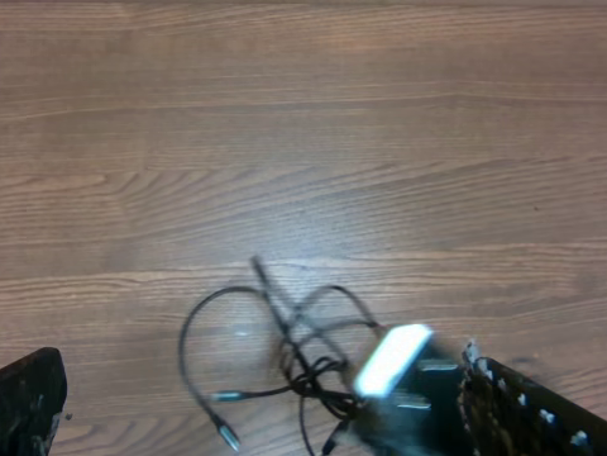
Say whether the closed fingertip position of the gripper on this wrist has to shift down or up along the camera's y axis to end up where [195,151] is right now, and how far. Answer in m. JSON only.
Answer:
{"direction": "up", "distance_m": 0.132}

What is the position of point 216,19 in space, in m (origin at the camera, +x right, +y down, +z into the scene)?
(-0.123, -0.294, 0.570)

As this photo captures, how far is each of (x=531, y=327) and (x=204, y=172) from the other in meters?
0.458

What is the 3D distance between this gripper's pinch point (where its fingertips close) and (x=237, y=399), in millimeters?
399

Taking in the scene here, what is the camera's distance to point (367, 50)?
60.2 cm

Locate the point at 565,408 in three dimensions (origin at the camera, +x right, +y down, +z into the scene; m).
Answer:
(0.044, 0.030, 0.072)

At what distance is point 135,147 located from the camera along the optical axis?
1.652 ft

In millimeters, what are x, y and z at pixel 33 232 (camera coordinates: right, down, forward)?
(-317, 5, 456)

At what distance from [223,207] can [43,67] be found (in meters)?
0.301

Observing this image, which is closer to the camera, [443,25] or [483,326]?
[483,326]

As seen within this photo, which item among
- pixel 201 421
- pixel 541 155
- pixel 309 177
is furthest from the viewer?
pixel 541 155

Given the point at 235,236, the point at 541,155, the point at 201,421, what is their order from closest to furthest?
1. the point at 201,421
2. the point at 235,236
3. the point at 541,155

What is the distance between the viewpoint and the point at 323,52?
1.928 feet

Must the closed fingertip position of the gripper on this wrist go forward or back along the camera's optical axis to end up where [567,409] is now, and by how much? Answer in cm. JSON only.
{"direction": "back", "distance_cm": 2.3}

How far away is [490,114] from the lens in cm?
61.1

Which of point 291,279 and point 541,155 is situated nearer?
point 291,279

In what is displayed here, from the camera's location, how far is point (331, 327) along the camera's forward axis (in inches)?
19.45

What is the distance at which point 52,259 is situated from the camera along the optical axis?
45.3cm

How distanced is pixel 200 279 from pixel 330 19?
1.372 feet

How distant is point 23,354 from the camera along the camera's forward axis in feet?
1.389

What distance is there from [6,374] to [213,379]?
0.412 meters

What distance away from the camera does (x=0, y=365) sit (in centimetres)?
41.6

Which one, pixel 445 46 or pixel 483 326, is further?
pixel 445 46

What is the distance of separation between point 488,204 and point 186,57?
0.455 m

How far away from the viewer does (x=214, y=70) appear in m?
0.550

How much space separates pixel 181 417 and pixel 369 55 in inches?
21.06

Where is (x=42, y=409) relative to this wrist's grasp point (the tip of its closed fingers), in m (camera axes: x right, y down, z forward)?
(-0.046, 0.004, -0.013)
